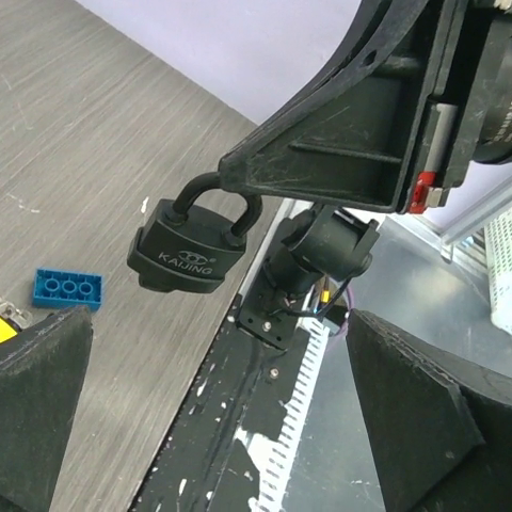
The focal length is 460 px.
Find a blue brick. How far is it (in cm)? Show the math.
Position in the image: (64, 288)
Endpoints: (34, 287), (101, 291)
Apparent size = sqrt((101 - 34)^2 + (291 - 287)^2) = 67 px
Physical size ≈ 6.4 cm
Distance from the camera = focal length * physical size / apparent size = 460 * 6.4 / 67 = 43.9 cm
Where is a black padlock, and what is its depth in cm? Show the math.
Position in the image: (187, 250)
Endpoints: (152, 215), (237, 261)
Apparent size = sqrt((237 - 152)^2 + (261 - 215)^2) = 97 px
Physical size ≈ 5.4 cm
Distance from the camera = focal length * physical size / apparent size = 460 * 5.4 / 97 = 25.6 cm
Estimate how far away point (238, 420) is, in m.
0.469
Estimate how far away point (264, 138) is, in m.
0.201
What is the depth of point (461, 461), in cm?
7.7
